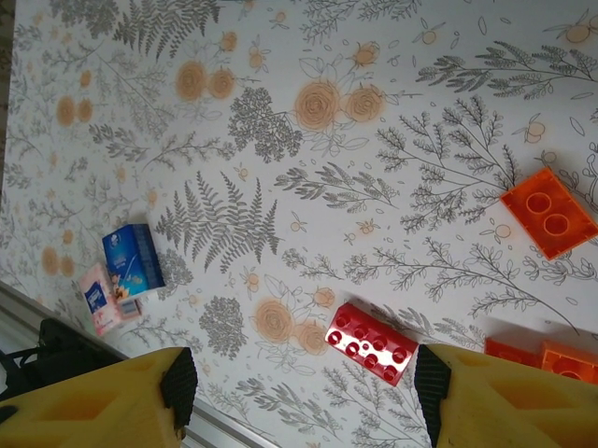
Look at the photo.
**Question:** If you kept only the pixel columns with index below width / 2, would the orange lego at [540, 203] still be visible?
**Answer:** no

**Question:** With pixel x growing to the right, is the orange brick at [499, 347]'s x-coordinate larger or smaller than the gripper's in the camera image?
**Answer:** larger

